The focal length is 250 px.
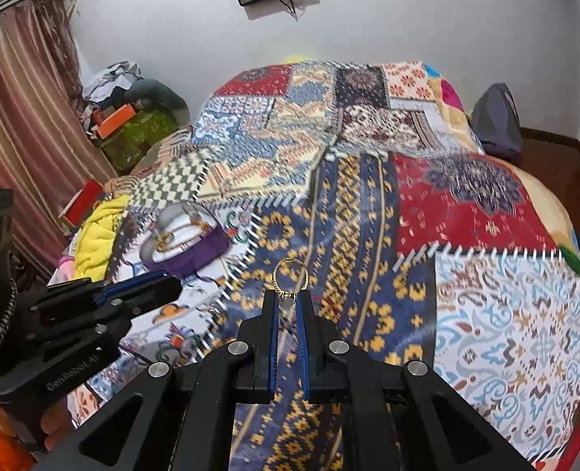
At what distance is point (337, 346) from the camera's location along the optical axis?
0.08 meters

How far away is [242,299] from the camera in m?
0.22

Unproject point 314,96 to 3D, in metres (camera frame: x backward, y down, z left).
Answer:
(-0.606, -0.371, -0.068)

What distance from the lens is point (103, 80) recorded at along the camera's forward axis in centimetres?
112.7

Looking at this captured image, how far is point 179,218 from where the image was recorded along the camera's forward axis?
0.29 m

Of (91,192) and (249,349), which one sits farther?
(91,192)

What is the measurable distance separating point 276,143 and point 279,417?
1.113 ft

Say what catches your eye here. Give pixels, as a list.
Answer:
- gold ring (290, 275)

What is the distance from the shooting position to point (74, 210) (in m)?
0.94

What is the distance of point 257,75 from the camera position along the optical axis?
0.69 m

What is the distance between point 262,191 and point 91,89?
74.09 inches

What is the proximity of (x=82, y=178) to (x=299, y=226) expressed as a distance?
1967 millimetres

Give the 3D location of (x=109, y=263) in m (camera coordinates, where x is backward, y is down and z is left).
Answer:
(-0.345, 0.047, 0.303)

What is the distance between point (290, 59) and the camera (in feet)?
4.01

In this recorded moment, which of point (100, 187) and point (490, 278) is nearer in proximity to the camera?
point (490, 278)

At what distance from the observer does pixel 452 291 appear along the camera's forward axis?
0.13 meters

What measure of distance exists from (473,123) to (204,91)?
169.4 cm

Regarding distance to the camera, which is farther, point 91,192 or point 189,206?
point 91,192
